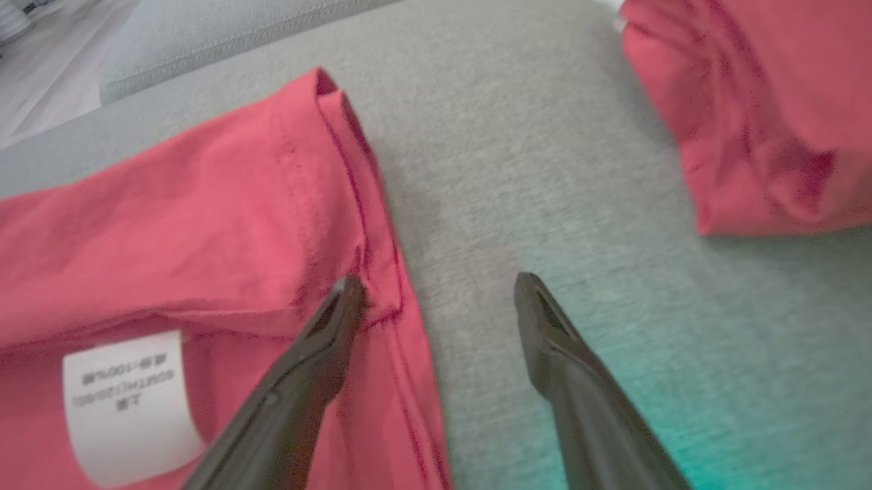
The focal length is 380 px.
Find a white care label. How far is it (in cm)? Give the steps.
Pixel: (136, 439)
Opposite edges: (68, 425), (187, 399)
Apparent span = sqrt((187 - 68)^2 + (425 - 399)^2) = 122 px
Real span ≈ 2.7 cm
Distance from the camera = focal length * real span / apparent span = 380 * 2.7 / 122 = 8.4 cm
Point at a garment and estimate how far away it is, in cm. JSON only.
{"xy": [202, 241], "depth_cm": 10.8}
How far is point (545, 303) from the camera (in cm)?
9.0
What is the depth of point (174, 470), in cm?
8.7
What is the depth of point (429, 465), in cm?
8.0
